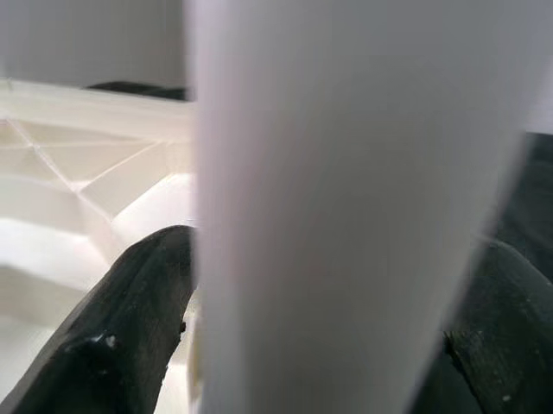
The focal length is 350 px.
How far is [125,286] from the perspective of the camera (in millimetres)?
65

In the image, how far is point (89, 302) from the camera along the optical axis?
64 millimetres

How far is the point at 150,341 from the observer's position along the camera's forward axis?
0.230 feet

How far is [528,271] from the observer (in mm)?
71

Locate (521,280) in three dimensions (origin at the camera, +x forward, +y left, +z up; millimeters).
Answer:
(67, -48, -16)

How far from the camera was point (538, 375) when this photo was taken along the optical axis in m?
0.061

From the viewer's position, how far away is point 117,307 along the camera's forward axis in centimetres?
6.1

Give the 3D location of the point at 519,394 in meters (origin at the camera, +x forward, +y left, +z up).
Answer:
(0.061, -0.044, -0.035)

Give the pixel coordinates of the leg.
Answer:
(346,207)

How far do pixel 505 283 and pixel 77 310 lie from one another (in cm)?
8.4

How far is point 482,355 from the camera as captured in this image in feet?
0.220

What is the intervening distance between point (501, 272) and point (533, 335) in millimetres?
13

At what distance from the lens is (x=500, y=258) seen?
7.3cm
